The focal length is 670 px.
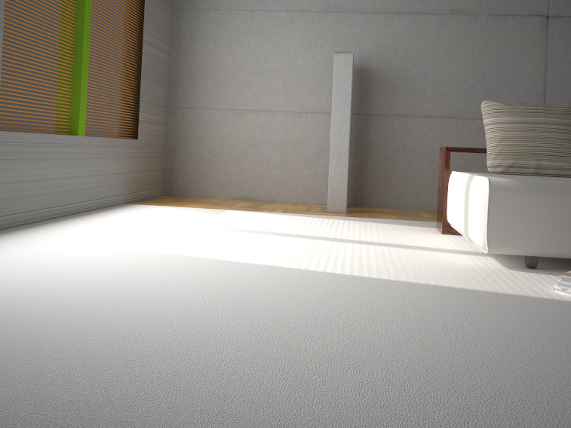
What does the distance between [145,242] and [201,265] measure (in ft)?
2.80

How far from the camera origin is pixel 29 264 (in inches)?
131

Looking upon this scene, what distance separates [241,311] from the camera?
262 cm

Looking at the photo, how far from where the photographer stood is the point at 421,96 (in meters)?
7.77

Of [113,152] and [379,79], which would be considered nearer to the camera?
[113,152]

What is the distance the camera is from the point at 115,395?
1.71 metres

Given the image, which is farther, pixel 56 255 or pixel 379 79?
pixel 379 79

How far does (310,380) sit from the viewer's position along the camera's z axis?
1.89 m

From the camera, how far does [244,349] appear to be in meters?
2.14

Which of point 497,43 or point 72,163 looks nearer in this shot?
point 72,163

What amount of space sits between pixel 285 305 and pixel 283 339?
1.59 feet

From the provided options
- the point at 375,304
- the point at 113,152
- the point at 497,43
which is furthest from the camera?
the point at 497,43

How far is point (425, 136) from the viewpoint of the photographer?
25.6 feet

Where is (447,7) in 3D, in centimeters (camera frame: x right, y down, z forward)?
(191, -242, 764)

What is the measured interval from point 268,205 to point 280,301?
15.4 ft

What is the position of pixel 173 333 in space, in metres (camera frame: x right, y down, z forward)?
(-0.37, 0.40, 2.28)

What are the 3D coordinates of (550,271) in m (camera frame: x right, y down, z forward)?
(1.52, 0.33, 3.93)

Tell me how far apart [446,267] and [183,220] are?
2.47 m

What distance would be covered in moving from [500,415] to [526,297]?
1.57 m

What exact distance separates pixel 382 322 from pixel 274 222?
3.24 meters

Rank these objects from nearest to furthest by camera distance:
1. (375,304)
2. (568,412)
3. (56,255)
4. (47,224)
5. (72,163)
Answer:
(568,412) < (375,304) < (56,255) < (47,224) < (72,163)

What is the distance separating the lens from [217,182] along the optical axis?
812 cm

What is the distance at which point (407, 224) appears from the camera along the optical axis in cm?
618
